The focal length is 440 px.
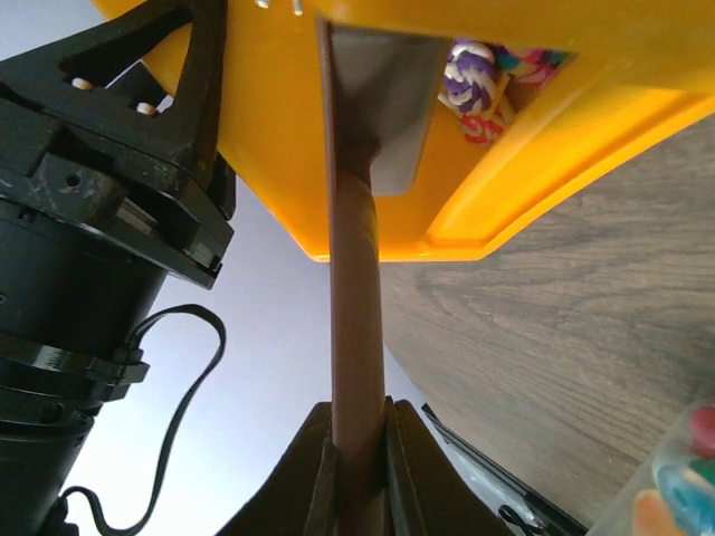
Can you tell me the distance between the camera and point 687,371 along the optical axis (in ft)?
0.525

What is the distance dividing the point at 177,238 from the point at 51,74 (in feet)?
0.195

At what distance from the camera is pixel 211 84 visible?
137 mm

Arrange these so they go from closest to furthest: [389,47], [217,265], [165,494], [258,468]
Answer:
[389,47] → [217,265] → [165,494] → [258,468]

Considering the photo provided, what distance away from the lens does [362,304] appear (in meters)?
0.079

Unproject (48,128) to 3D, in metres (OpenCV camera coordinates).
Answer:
(-0.076, -0.034, 0.107)

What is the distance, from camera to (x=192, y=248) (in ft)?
0.502

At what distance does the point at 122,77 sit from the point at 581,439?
31.3cm

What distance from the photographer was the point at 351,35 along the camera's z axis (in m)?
0.069

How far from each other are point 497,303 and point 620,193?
11.9 cm

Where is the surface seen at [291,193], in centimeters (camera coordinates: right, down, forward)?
(-2.2, -2.5, 14.9)

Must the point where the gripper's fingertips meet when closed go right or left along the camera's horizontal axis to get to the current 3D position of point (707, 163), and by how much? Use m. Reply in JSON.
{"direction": "right", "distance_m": 0.086}

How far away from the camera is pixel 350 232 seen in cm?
8.4

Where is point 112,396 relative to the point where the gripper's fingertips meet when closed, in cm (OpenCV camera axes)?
(-7.8, 0.6, 4.0)

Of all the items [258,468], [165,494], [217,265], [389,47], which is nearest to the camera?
[389,47]

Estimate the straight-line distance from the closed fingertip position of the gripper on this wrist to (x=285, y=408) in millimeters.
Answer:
513

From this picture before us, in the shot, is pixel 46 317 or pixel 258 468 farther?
pixel 258 468

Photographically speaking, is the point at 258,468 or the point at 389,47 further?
the point at 258,468

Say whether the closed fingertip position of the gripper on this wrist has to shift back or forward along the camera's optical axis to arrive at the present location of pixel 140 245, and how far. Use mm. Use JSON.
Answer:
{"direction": "forward", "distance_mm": 24}

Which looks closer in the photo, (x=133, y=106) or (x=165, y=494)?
(x=133, y=106)

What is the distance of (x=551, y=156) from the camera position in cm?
9.8

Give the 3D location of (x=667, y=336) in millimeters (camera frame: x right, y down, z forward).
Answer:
(114, 25, 157)

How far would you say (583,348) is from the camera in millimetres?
205

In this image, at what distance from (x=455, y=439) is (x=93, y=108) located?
59.7 centimetres

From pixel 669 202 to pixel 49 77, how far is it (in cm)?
18.3

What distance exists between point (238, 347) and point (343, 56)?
510 mm

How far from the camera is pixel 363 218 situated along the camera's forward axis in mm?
86
